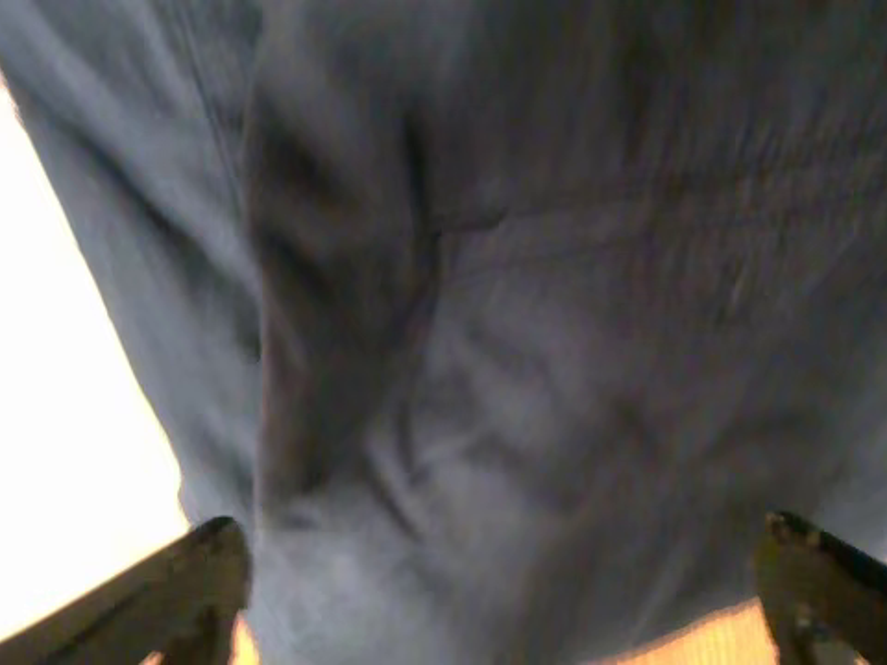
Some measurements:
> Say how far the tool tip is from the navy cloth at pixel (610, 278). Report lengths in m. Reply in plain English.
Close to 0.068 m.
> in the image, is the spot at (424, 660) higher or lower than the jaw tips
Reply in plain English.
In the image, the spot at (424, 660) appears lower than the jaw tips.
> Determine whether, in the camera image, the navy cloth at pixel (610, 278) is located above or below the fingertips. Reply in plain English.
The navy cloth at pixel (610, 278) appears above the fingertips in the camera image.
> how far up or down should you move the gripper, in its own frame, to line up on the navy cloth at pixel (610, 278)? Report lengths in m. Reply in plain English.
It's 0.023 m up in the gripper's frame.
